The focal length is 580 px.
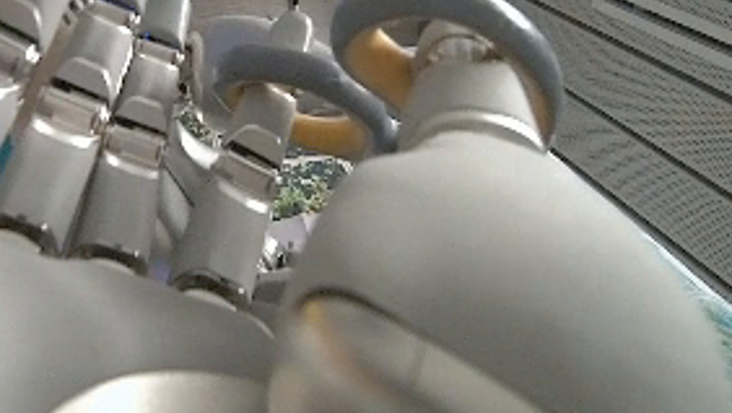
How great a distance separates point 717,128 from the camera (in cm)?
163.1

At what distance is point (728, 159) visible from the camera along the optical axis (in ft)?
5.33

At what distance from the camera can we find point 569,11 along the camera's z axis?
74.66 inches

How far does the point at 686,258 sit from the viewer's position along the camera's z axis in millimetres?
1789

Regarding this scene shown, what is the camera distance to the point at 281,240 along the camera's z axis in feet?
2.74

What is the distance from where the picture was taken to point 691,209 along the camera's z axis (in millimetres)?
1739

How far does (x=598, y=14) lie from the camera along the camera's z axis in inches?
71.44

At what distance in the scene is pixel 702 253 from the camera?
1.75 metres
